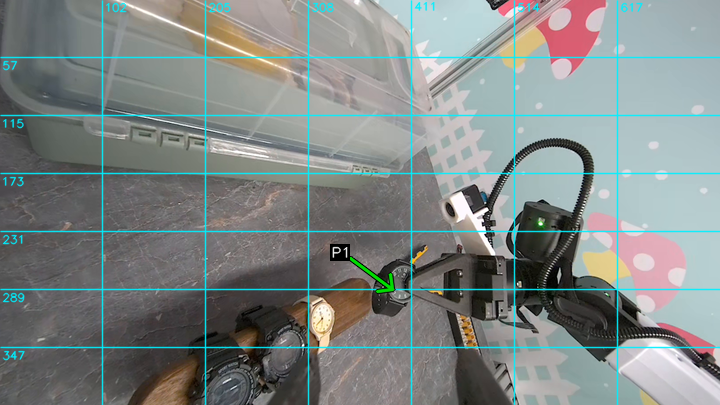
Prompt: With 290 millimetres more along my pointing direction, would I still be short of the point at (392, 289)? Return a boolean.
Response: false

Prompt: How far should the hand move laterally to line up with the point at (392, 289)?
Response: right 6 millimetres

